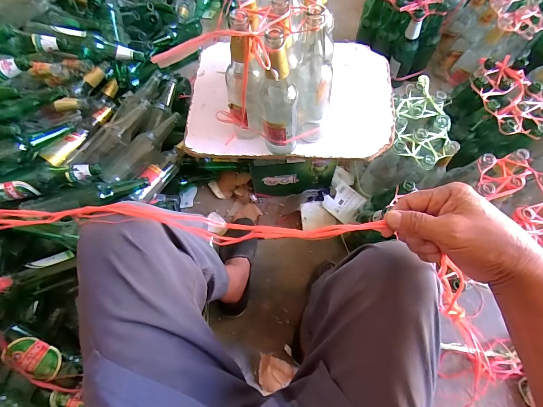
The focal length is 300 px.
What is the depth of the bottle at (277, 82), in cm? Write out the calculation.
Edges: (279, 27), (279, 154)
Physical size ≈ 22.0 cm
Apparent size = 154 − 27 = 127 px
Depth = focal length × physical size / apparent size = 300 × 22.0 / 127 = 52.0 cm
